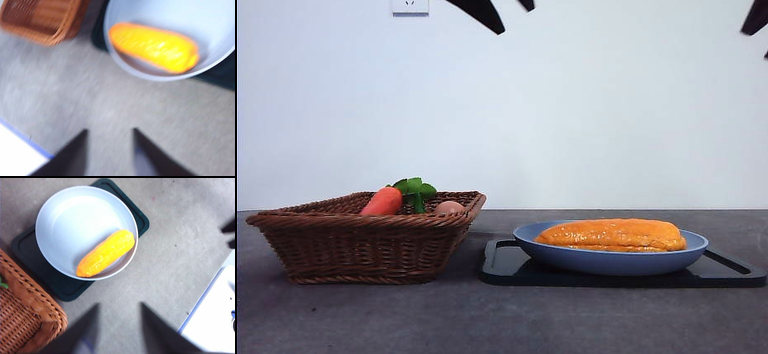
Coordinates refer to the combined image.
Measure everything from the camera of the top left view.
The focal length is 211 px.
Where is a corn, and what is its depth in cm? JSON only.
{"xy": [154, 48], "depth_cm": 26.8}
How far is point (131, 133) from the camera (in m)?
0.310
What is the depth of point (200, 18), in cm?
29.1
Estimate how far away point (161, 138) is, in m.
0.290
